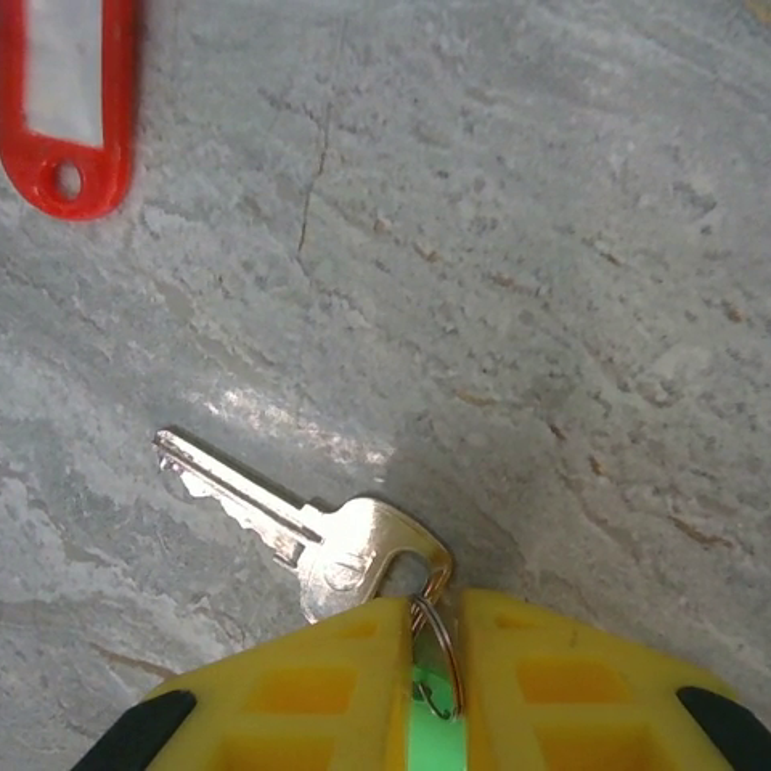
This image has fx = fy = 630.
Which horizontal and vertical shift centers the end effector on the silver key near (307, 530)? Left by 2.0 centimeters and up by 0.9 centimeters.
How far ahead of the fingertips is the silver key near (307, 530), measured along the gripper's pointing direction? 1.1 centimeters.
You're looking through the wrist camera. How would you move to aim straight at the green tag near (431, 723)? Left by 0.1 centimeters and down by 1.9 centimeters.
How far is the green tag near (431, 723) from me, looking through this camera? 9.9 centimeters.
